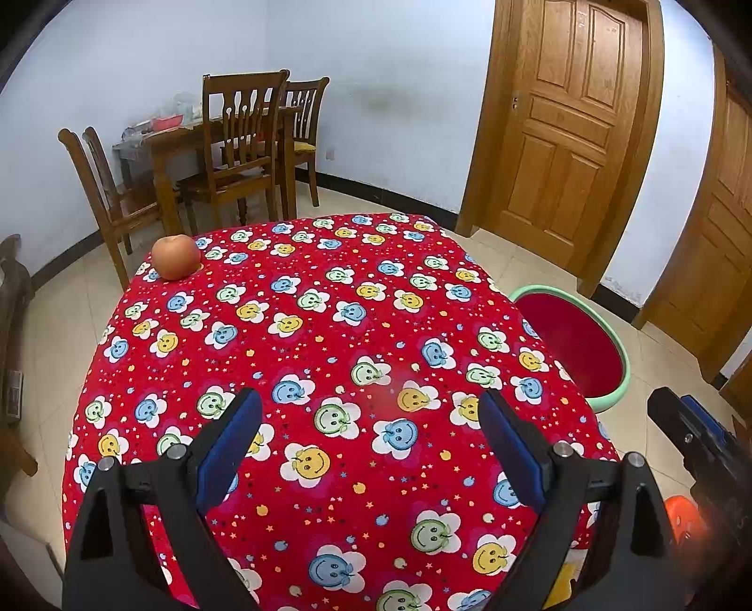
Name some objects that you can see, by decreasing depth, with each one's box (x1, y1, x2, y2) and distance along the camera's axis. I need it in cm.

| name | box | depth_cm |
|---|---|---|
| yellow object | [294, 141, 316, 153] | 152.1 |
| brown wooden chair | [282, 77, 330, 207] | 146.3 |
| red plastic bowl | [151, 115, 183, 132] | 92.9 |
| brown wooden chair | [178, 70, 290, 227] | 92.4 |
| wooden dining table | [113, 106, 302, 235] | 75.8 |

